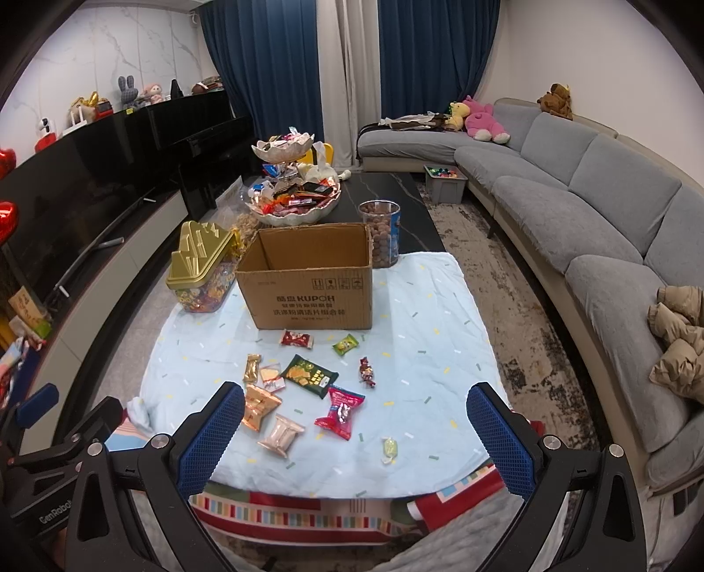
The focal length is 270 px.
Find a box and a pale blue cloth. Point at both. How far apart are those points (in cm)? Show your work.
Box: pixel (302, 279), depth ≈ 42.9 cm
Pale blue cloth: pixel (426, 346), depth ≈ 48.0 cm
Gap in the image plane ≈ 24.5 cm
Depth gap = 48.0 − 42.9 = 5.1 cm
Straight-line distance = √(gap in the image plane² + depth gap²) = √(24.5² + 5.1²) = 25.0 cm
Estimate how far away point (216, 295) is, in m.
0.572
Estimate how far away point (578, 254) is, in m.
0.709
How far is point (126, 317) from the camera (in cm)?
113.4
